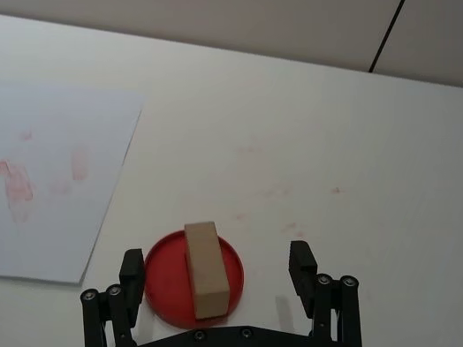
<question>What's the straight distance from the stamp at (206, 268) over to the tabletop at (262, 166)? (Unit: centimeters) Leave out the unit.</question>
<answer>14</answer>
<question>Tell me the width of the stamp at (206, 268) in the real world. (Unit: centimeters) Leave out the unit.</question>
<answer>2</answer>
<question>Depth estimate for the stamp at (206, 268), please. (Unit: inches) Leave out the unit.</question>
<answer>8</answer>
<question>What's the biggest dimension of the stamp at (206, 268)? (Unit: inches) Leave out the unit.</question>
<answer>2</answer>
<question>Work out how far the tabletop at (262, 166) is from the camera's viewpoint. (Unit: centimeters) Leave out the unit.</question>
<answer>32</answer>
